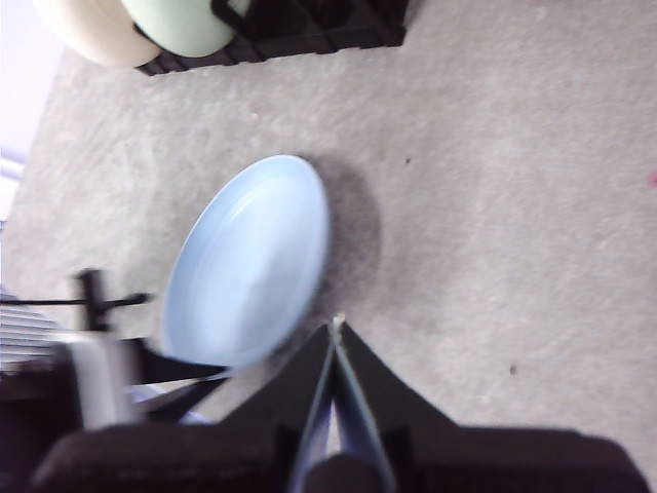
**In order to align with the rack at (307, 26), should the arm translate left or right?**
left

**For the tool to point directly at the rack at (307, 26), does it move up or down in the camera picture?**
up

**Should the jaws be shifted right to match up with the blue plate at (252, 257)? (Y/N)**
N

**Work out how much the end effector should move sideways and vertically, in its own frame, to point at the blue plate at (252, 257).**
left: 7.9 cm and down: 9.5 cm

